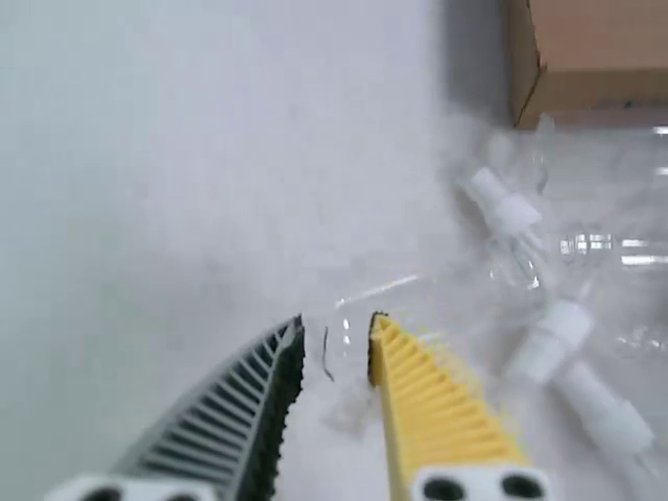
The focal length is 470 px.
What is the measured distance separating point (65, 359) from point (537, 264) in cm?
24.7

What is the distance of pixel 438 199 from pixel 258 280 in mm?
102

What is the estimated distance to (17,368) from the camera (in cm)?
25.7

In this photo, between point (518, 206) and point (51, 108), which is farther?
point (51, 108)

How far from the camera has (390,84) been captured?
0.881 feet

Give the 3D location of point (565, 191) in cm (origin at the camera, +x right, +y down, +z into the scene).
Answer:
(11.3, -3.0, 23.2)

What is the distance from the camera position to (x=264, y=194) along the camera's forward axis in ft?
0.853

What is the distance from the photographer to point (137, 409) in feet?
0.778

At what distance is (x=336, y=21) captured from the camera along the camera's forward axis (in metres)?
0.293

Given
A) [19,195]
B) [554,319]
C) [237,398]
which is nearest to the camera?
[237,398]

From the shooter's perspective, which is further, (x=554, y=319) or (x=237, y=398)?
(x=554, y=319)

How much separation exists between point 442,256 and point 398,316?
0.122 feet

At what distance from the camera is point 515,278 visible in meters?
0.223

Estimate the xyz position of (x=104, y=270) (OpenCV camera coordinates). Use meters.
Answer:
(-0.129, 0.010, 0.264)

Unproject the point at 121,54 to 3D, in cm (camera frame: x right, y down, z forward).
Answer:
(-14.2, -13.2, 31.4)

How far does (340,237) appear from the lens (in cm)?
24.4

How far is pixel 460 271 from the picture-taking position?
0.750 feet

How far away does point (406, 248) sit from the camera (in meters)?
0.237

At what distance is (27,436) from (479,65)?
0.312 meters

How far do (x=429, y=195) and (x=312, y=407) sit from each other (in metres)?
0.121

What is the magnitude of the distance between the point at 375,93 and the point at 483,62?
6.2 centimetres

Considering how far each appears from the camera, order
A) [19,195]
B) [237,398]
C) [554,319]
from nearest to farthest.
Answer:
[237,398] → [554,319] → [19,195]
